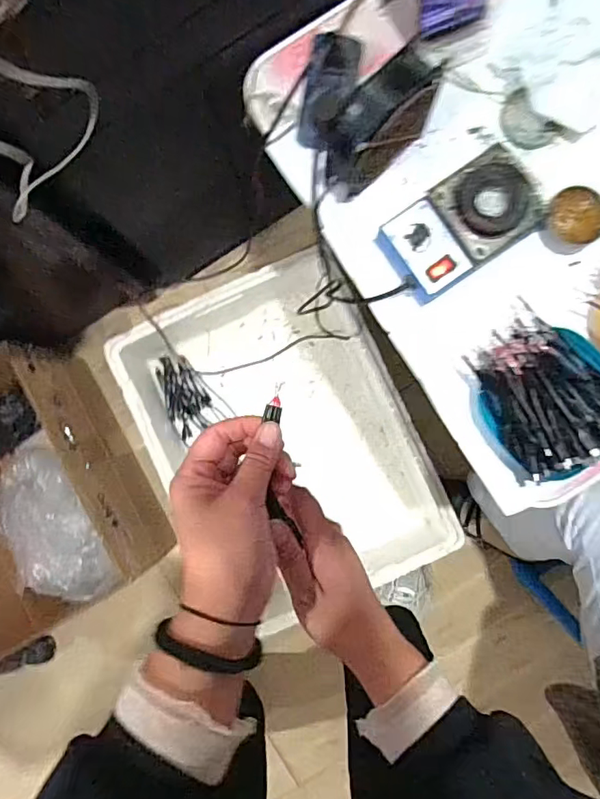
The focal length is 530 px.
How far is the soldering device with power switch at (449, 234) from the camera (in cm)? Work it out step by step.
Edges: (394, 269), (529, 175)
Physical size ≈ 16.9 cm
Size in pixels = √((529 - 394)² + (269 - 175)²) = 165 px
Depth = focal length · physical size / size in pixels = 530 · 16.9 / 165 = 54.3 cm
